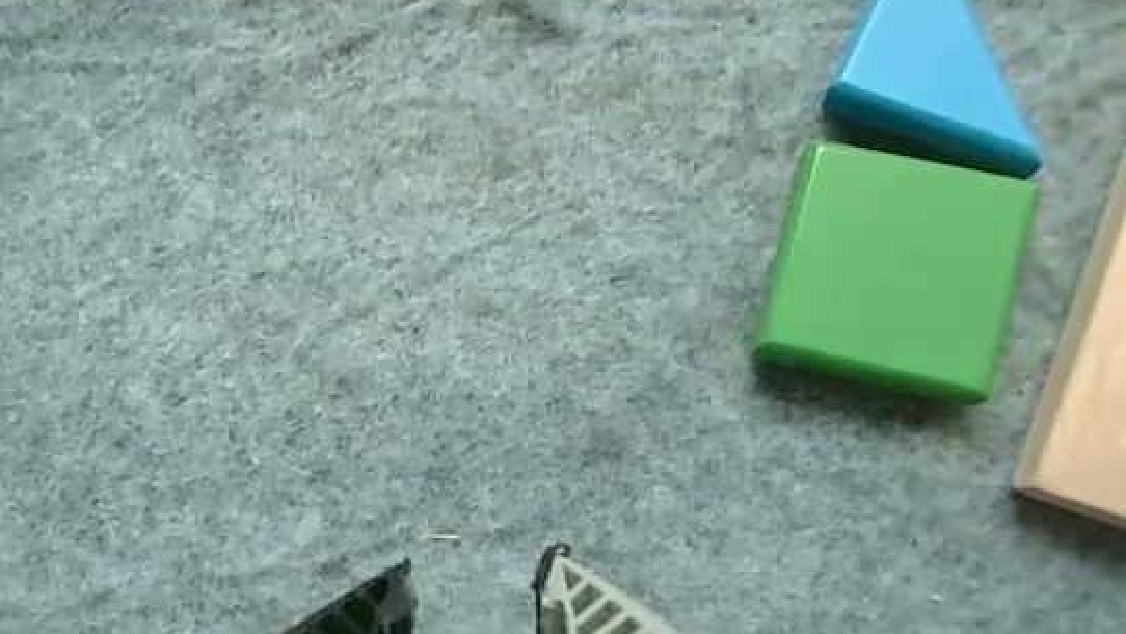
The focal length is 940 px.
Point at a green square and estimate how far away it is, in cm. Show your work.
Pixel: (898, 262)
Opposite edges: (782, 245), (1009, 296)
Apparent size = √((1009 - 782)² + (296 - 245)²) = 233 px
True size ≈ 3.4 cm
Distance from the camera = focal length × true size / apparent size = 940 × 3.4 / 233 = 13.7 cm
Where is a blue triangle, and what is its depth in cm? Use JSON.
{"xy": [921, 75], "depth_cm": 14.7}
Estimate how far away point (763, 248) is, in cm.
15.8
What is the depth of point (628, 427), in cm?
15.8
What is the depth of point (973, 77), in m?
0.146
